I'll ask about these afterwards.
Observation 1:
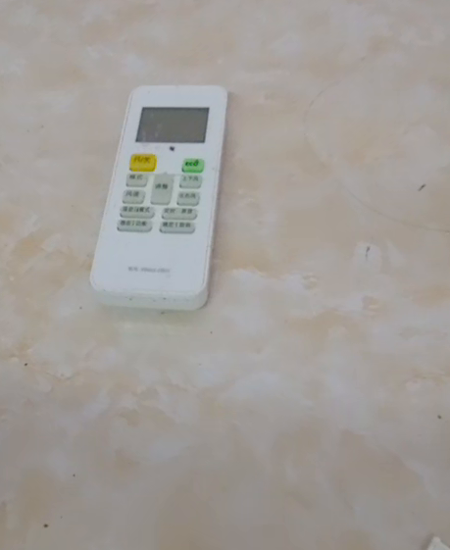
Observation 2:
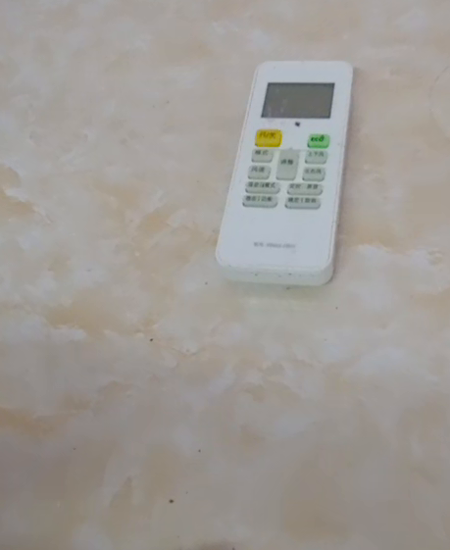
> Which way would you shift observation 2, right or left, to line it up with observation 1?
left
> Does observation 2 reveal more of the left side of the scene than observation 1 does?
yes
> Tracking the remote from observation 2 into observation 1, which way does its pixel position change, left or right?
left
